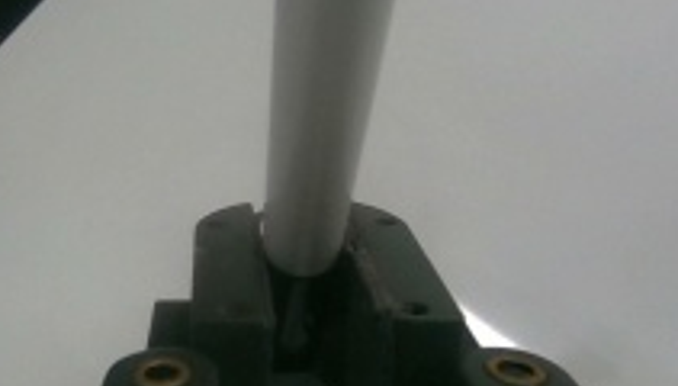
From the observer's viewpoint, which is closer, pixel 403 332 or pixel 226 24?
pixel 403 332

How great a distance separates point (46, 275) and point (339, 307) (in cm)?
9.6

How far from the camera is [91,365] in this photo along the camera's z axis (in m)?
0.14

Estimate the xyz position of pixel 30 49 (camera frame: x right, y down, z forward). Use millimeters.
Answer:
(-94, -44, 205)

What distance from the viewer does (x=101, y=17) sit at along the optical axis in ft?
0.65

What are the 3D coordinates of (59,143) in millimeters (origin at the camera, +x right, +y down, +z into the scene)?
(-75, -14, 180)

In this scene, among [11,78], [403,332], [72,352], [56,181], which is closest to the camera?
[403,332]

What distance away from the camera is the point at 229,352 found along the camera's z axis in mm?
76

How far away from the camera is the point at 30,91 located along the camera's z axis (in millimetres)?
195

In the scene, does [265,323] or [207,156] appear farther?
[207,156]

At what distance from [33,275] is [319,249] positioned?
3.97 inches

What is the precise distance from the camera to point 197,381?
0.07m

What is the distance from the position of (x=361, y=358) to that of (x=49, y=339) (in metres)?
0.09

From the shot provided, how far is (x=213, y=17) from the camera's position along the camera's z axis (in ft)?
0.59

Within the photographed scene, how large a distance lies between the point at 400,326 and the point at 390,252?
0.057 feet

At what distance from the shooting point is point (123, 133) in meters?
0.17

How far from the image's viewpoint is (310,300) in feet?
0.31
